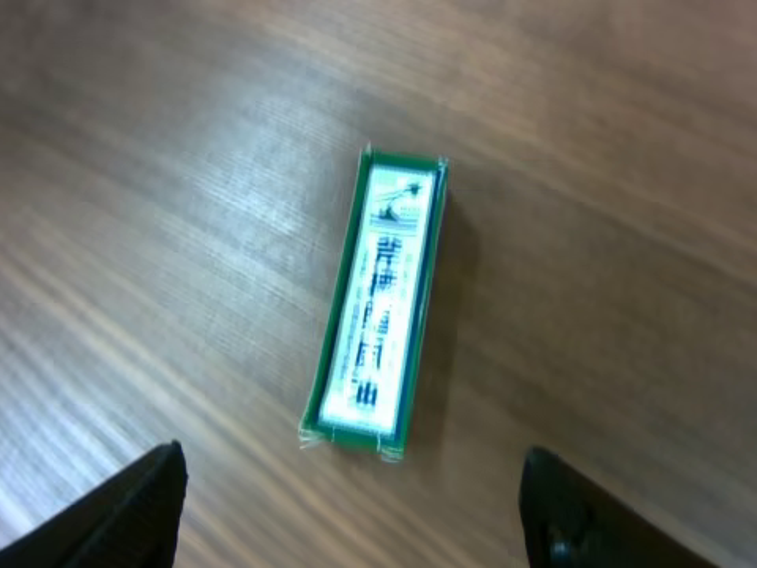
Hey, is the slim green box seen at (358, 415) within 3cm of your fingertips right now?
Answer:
No
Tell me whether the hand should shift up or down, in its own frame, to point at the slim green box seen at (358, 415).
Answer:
Down
